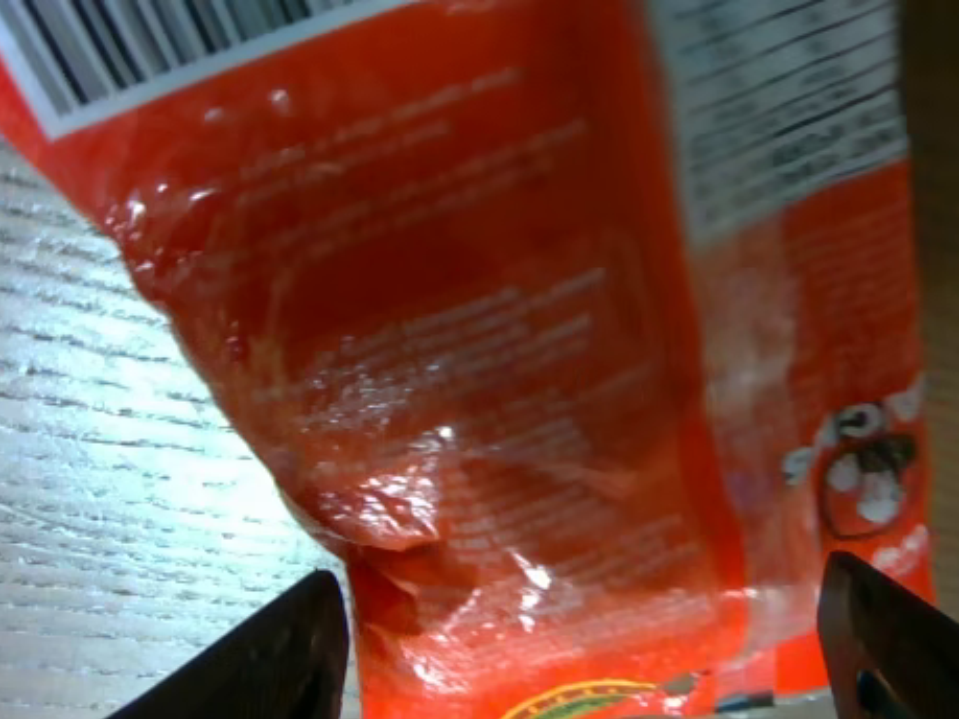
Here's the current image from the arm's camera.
In the image from the wrist camera, what shift lines the gripper up on the orange snack sachet at pixel x=510, y=226? A rough figure will do. Use a full sentence.
Getting the TCP in line with the orange snack sachet at pixel x=510, y=226 takes 0.01 meters to the left and 0.05 meters up.
From the camera, how far is the orange snack sachet at pixel x=510, y=226? A rough figure will do. Use a full sentence.
The camera sees the orange snack sachet at pixel x=510, y=226 at a depth of 0.08 meters.
